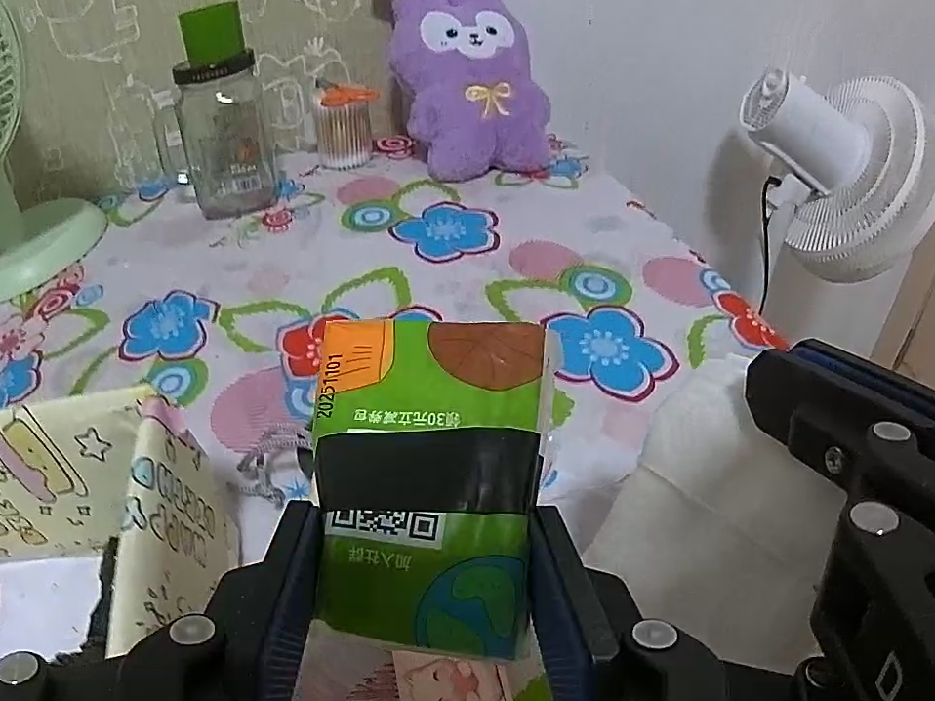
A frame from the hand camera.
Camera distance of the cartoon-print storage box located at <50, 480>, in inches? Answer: 8.0 in
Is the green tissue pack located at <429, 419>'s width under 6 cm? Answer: Yes
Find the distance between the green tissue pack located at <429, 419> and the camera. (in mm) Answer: 122 mm
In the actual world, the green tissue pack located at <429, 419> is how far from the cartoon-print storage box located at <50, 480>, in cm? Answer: 17.2 cm
